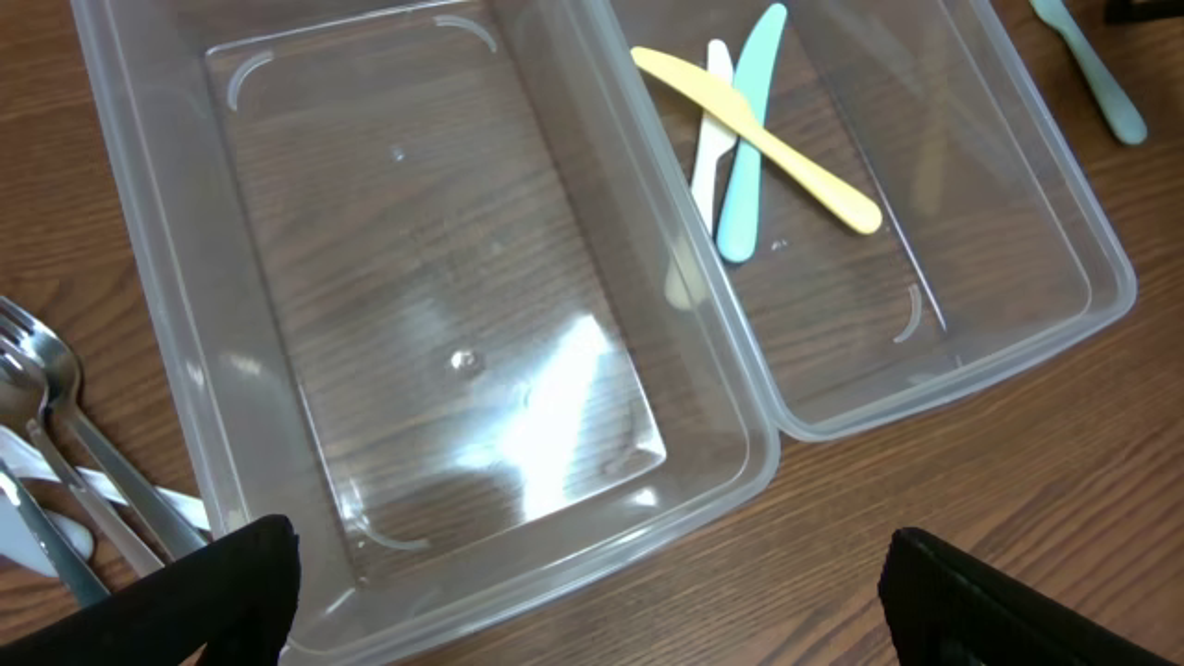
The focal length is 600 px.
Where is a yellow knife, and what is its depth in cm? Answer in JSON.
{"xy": [705, 89], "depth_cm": 35.0}
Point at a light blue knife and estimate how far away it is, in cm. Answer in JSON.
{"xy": [759, 58], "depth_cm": 36.4}
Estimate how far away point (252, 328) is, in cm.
26.6
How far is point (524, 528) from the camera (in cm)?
28.9
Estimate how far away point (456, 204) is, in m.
0.32
